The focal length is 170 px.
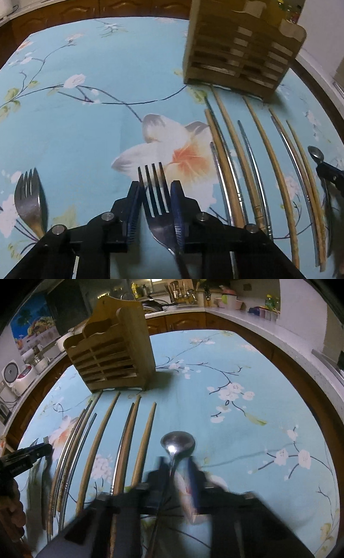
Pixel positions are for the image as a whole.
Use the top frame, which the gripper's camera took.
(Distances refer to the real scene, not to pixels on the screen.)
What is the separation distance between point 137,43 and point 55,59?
152mm

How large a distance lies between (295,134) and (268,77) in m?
0.095

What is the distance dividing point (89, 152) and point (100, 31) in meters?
0.311

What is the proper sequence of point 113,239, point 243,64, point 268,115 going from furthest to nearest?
point 268,115, point 243,64, point 113,239

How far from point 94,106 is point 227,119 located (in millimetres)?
149

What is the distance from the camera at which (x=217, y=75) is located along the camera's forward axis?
0.201 m

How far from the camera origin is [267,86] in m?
0.208

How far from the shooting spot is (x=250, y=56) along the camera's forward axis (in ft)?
0.565

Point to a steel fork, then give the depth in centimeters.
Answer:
(161, 225), 11.1 centimeters

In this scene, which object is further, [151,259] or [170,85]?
[170,85]

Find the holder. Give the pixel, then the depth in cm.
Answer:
(240, 47), 16.4 cm

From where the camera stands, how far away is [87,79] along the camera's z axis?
0.611 feet

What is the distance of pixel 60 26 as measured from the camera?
0.310 meters

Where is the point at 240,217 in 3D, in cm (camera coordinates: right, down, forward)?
(6.1, 6.6, 12.5)

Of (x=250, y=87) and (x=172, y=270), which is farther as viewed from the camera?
(x=250, y=87)

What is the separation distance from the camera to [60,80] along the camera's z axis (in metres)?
0.179

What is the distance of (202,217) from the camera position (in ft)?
0.267

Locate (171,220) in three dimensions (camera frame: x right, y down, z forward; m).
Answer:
(0.001, 0.061, 0.115)

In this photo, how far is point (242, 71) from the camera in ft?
0.633
